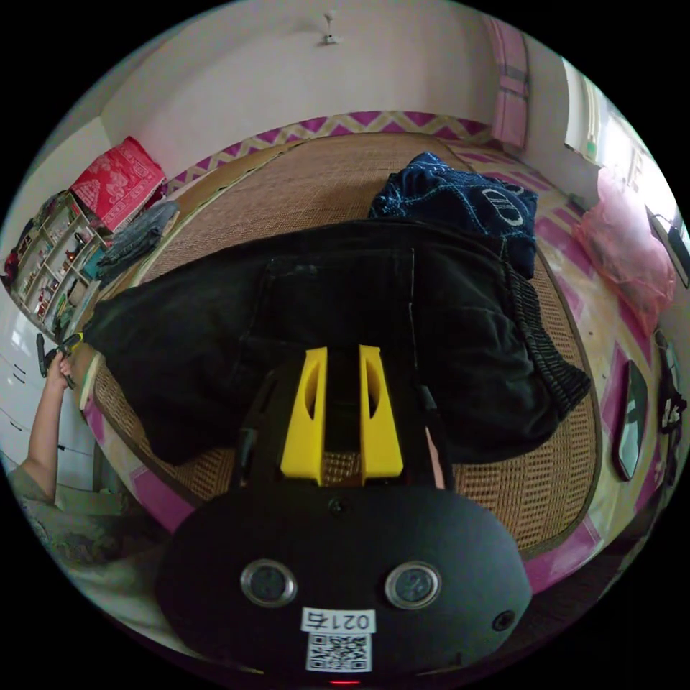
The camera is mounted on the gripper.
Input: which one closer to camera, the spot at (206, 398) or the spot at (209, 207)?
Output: The spot at (206, 398).
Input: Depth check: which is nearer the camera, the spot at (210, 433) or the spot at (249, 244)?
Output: The spot at (210, 433).
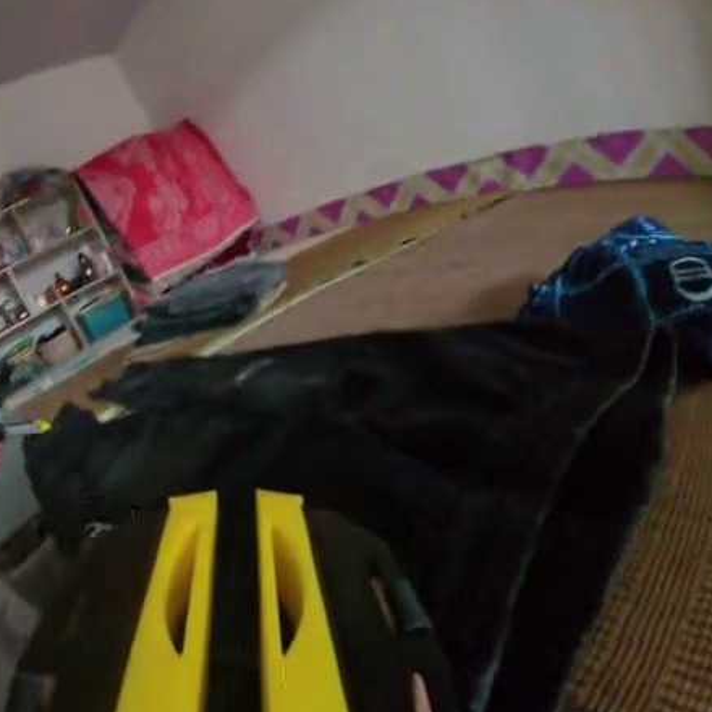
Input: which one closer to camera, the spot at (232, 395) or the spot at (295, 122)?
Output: The spot at (232, 395).
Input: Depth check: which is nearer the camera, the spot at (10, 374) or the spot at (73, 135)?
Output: The spot at (10, 374).
